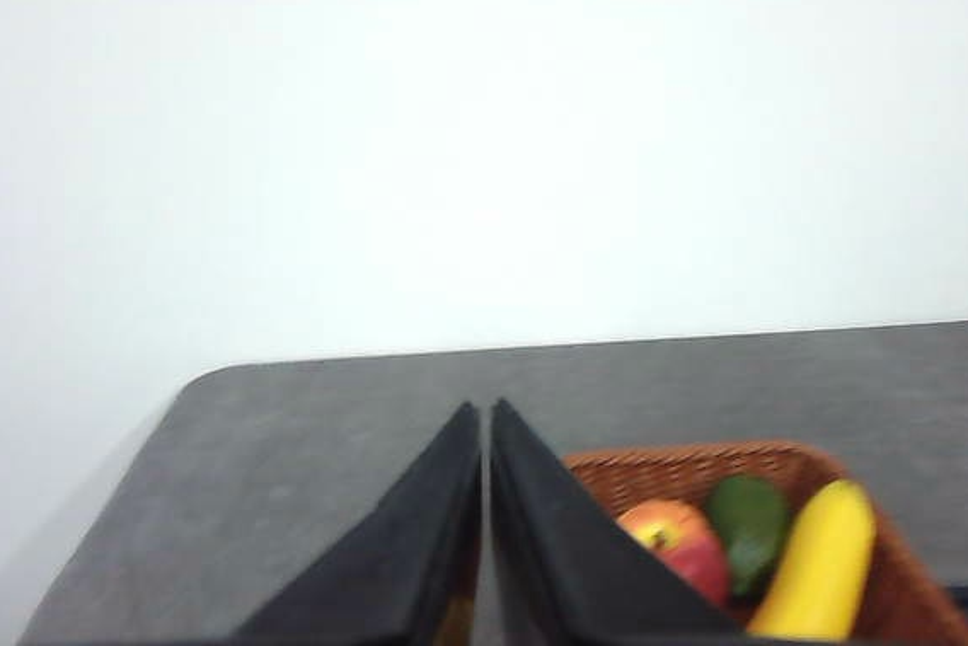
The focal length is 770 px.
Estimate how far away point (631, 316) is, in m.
0.787
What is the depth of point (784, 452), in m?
0.506
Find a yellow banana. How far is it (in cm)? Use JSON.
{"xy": [812, 599], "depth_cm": 39.5}
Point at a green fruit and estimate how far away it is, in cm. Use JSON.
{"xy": [749, 510], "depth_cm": 45.2}
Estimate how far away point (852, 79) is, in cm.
71.6
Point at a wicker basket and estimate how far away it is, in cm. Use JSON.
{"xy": [907, 611], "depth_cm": 39.9}
